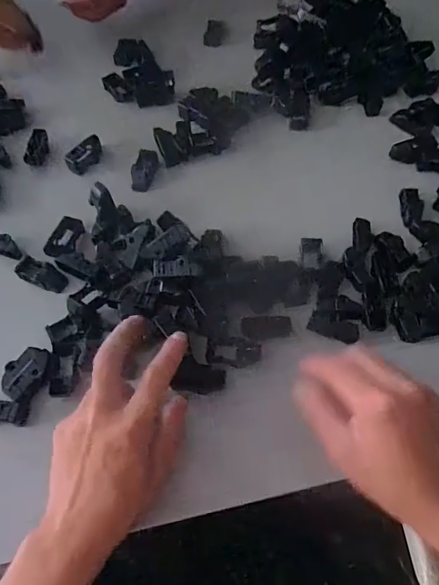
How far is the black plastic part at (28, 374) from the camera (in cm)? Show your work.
Edge pixels: (29, 347), (29, 399)
Actual span ≈ 4.6 cm
Apparent span = 399 - 347 = 52 px
Focal length ≈ 450 px
Depth = focal length · actual span / apparent span = 450 · 4.6 / 52 = 39.8 cm
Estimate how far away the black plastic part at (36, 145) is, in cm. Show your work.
Edge pixels: (43, 129), (32, 166)
Actual span ≈ 4.7 cm
Apparent span = √((43 - 32)² + (166 - 129)²) = 39 px
Depth = focal length · actual span / apparent span = 450 · 4.7 / 39 = 54.2 cm
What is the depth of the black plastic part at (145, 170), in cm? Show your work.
Edge pixels: (152, 150), (134, 191)
Actual span ≈ 5.2 cm
Apparent span = √((152 - 134)² + (191 - 150)²) = 45 px
Depth = focal length · actual span / apparent span = 450 · 5.2 / 45 = 52.0 cm
